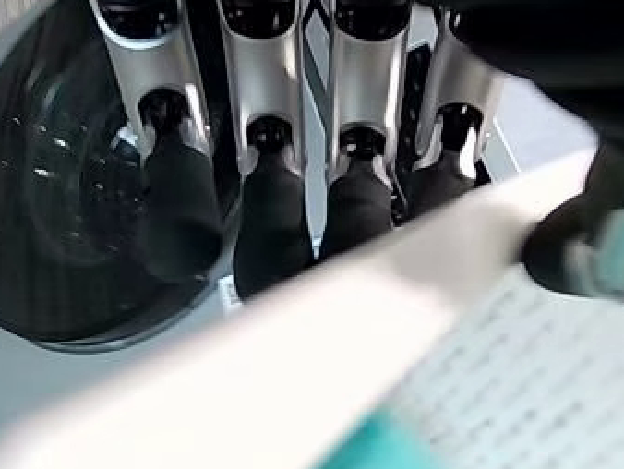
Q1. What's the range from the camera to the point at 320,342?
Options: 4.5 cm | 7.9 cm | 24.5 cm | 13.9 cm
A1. 7.9 cm

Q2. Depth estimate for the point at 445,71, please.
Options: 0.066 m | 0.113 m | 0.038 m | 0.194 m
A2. 0.113 m

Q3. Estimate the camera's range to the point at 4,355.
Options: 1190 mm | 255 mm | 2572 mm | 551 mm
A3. 551 mm

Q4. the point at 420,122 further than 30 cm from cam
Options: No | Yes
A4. No

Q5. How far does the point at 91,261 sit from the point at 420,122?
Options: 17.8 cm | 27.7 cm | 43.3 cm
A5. 43.3 cm

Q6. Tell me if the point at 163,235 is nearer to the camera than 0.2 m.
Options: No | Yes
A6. Yes

